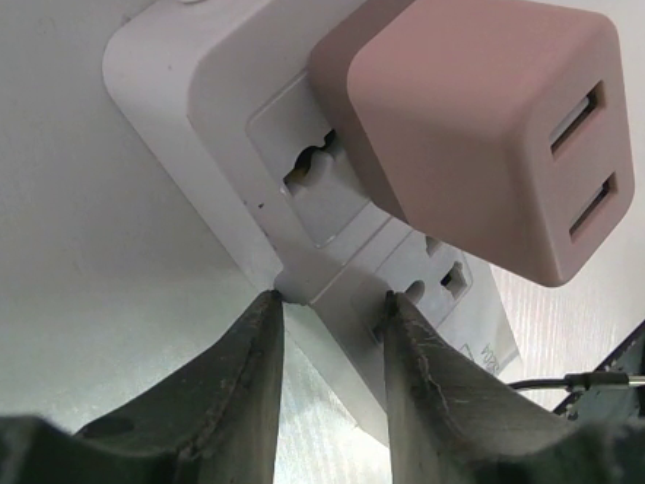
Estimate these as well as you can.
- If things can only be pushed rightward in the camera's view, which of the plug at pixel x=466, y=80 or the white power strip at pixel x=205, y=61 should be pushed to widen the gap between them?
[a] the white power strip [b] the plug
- b
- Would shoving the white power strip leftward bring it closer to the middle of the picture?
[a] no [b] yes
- a
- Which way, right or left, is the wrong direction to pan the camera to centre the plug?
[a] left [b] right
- a
